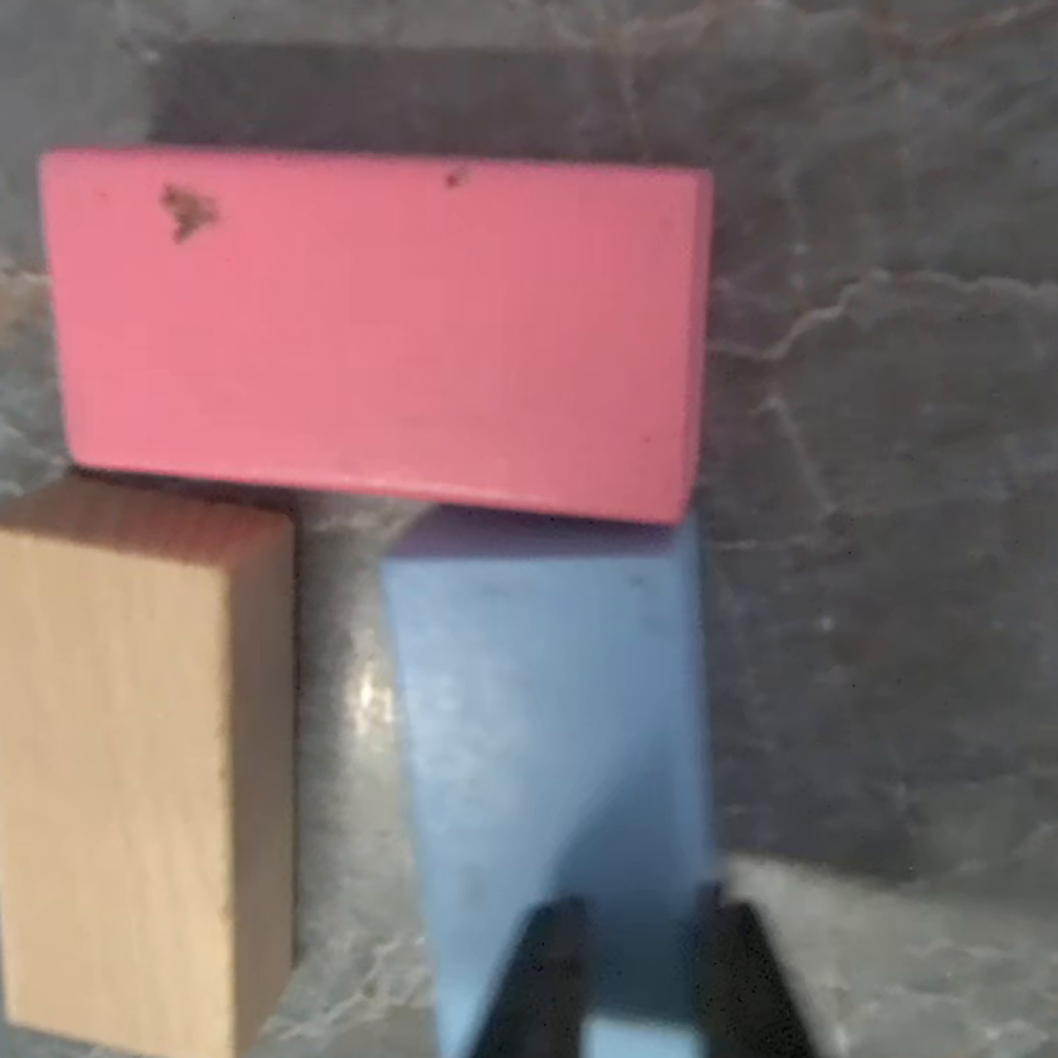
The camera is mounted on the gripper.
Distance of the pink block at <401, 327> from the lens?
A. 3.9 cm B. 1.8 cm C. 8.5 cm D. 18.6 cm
C
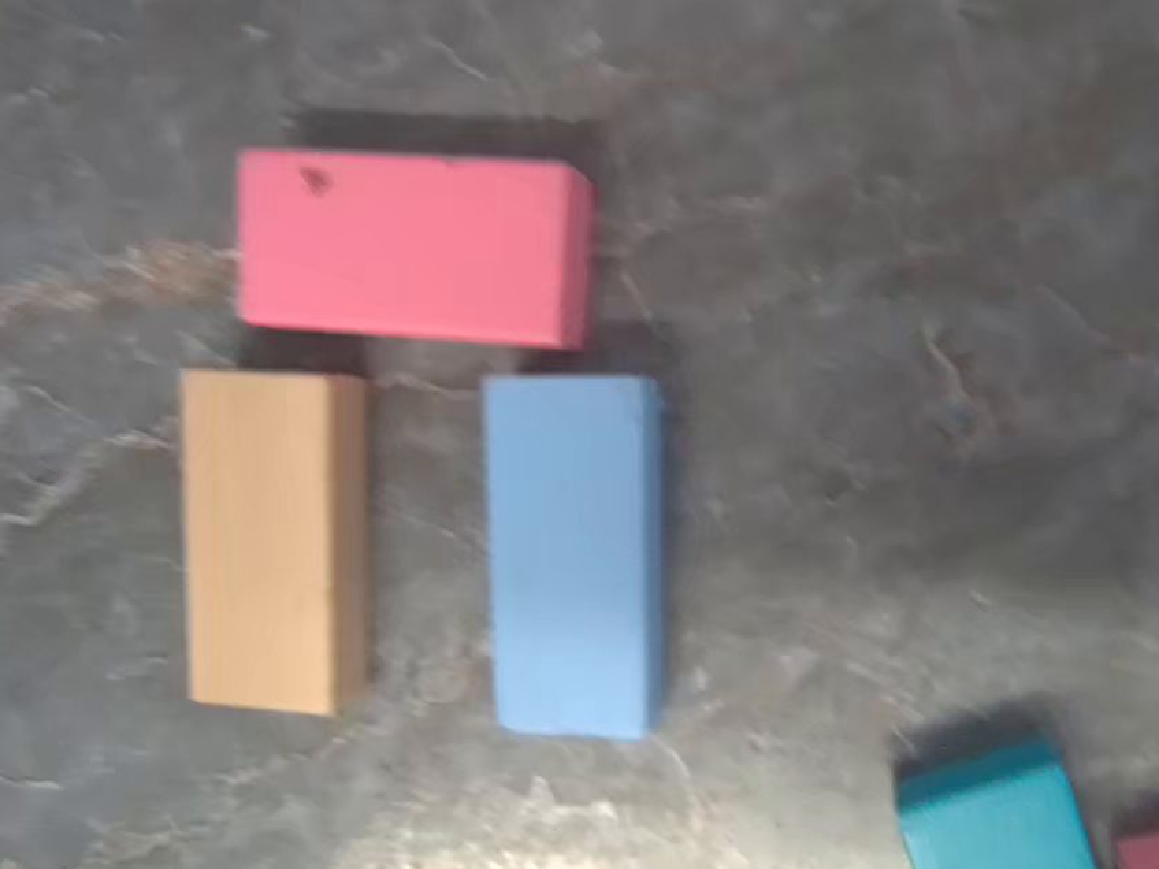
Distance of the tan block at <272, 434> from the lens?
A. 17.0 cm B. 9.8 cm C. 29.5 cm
A
